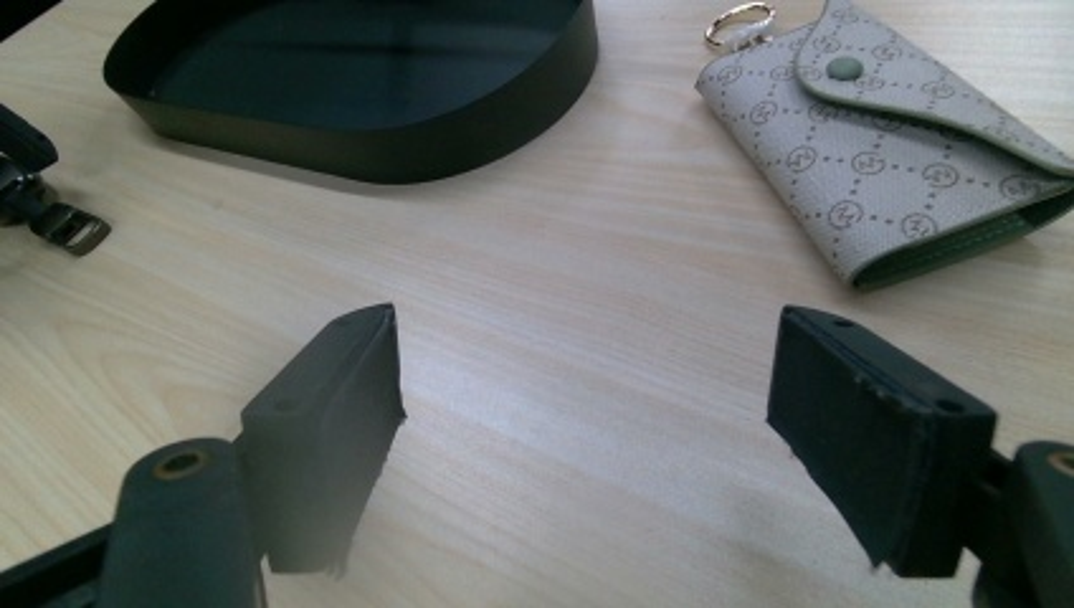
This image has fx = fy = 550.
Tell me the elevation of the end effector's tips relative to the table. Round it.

Roughly 5 cm.

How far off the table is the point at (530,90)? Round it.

Roughly 2 cm.

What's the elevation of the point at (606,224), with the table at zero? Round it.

Roughly 0 cm.

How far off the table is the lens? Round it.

Roughly 15 cm.

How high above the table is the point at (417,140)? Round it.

Roughly 2 cm.

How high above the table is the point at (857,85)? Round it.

Roughly 3 cm.

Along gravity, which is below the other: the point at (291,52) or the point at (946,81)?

The point at (291,52).

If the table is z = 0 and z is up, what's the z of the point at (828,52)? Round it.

Roughly 3 cm.

